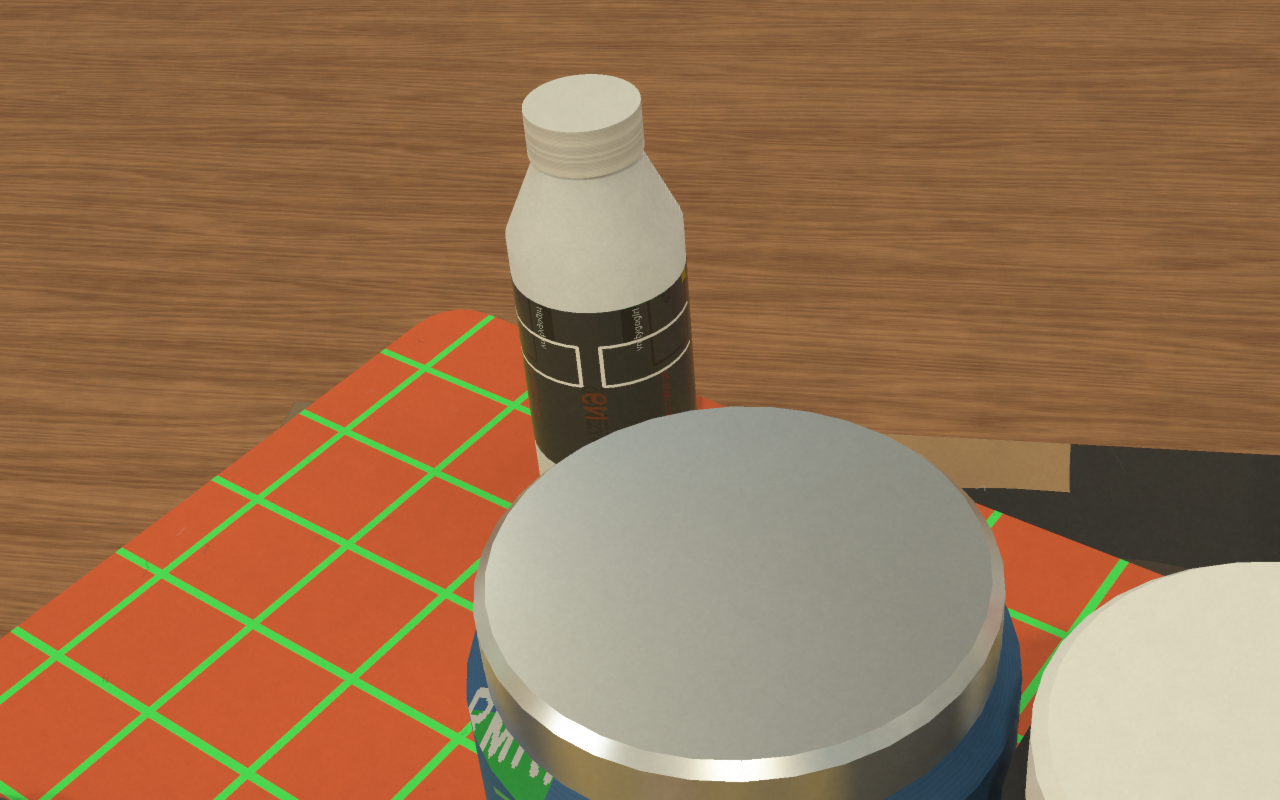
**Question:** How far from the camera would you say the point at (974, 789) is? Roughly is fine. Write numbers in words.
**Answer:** Two hundred fifty-six millimetres.

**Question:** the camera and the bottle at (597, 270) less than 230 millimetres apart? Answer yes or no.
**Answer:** No.

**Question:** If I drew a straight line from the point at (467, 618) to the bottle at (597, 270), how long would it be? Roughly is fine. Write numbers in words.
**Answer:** One hundred millimetres.

